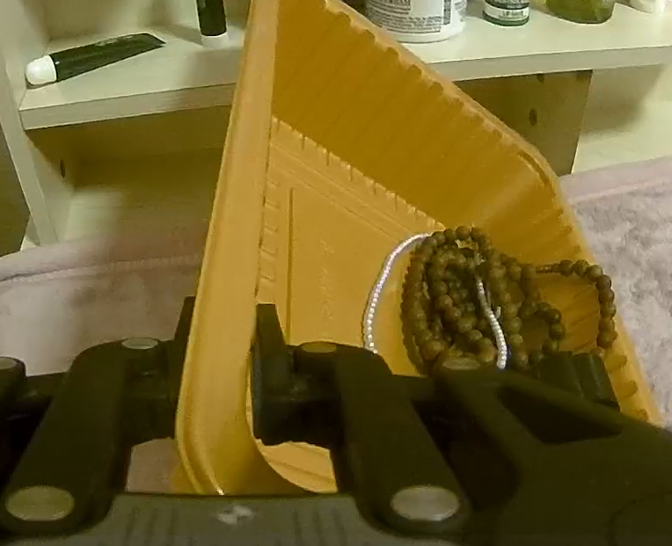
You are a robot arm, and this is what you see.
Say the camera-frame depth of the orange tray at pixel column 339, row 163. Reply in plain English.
About 349 mm.
